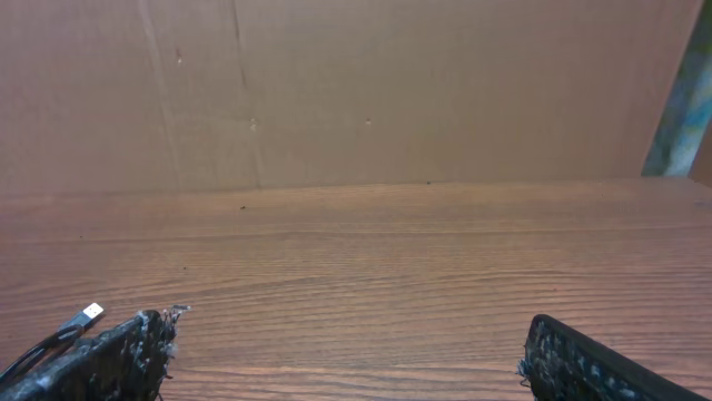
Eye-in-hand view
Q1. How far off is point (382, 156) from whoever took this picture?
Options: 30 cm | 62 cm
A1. 62 cm

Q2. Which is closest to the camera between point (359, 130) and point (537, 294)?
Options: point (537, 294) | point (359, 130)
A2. point (537, 294)

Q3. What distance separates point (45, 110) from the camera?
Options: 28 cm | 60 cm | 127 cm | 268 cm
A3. 60 cm

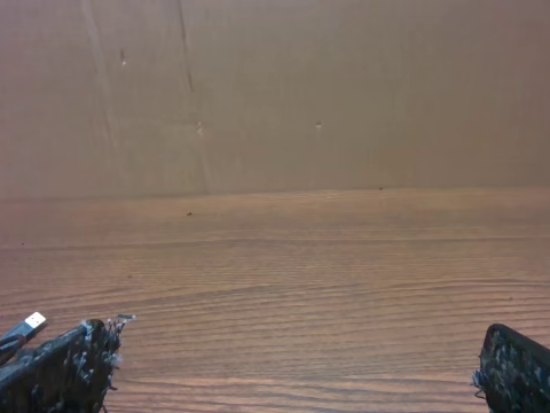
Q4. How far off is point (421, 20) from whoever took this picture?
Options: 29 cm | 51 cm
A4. 51 cm

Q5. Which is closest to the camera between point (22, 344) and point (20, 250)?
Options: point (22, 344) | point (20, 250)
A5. point (22, 344)

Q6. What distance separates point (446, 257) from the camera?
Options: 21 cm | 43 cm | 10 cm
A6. 43 cm

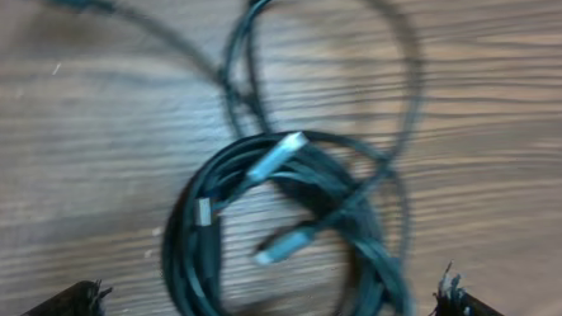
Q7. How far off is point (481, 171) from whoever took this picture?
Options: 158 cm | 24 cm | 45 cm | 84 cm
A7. 24 cm

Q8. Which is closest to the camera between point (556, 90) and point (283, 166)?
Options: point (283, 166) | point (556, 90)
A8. point (283, 166)

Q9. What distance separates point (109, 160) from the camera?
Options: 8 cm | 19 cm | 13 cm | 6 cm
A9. 19 cm

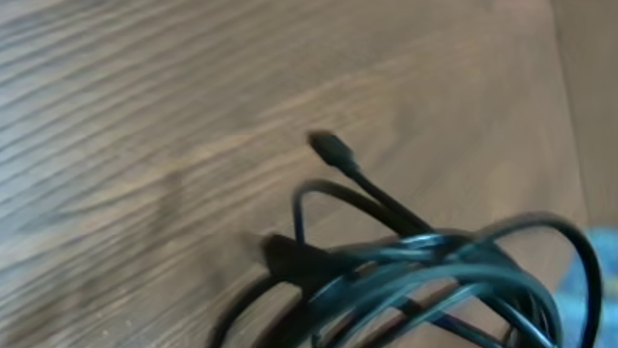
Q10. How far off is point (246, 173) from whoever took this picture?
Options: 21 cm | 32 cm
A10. 32 cm

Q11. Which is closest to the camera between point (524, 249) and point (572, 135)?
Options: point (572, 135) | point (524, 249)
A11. point (524, 249)

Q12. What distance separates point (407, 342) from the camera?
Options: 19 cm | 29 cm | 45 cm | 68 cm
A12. 45 cm

